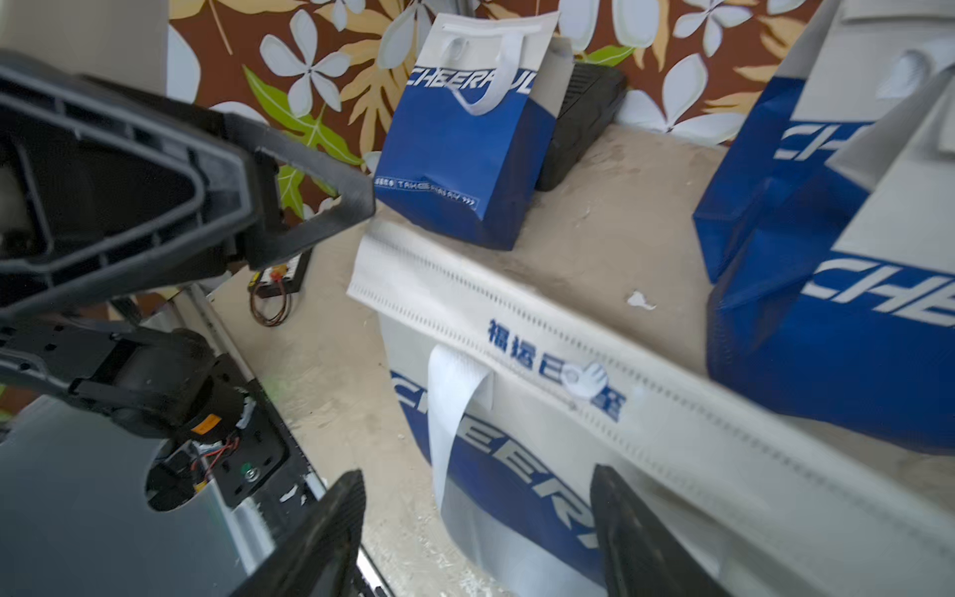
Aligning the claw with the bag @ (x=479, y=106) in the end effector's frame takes 0.1 cm right and 10.0 cm up.
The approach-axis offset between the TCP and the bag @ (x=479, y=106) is 39.1 cm.
